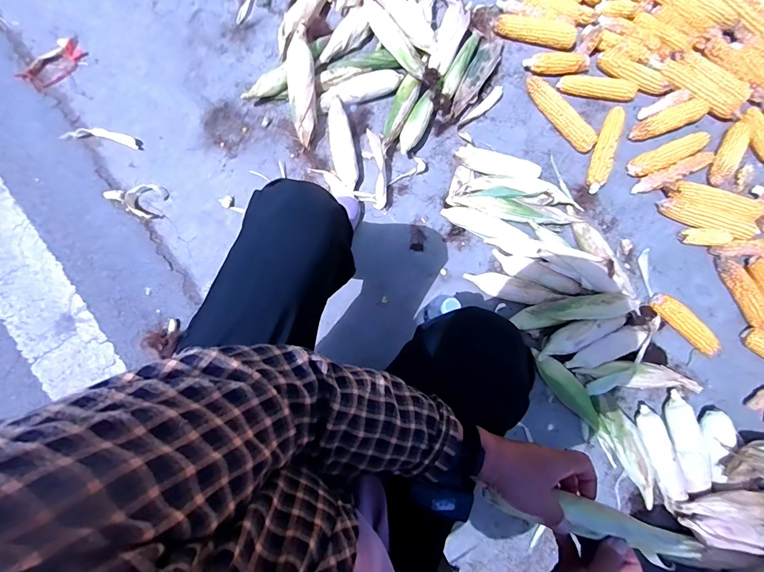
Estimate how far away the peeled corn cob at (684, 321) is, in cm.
87.9
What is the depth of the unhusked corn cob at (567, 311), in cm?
83.6
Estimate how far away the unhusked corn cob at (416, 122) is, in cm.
95.4
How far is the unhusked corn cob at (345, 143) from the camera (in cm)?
92.4
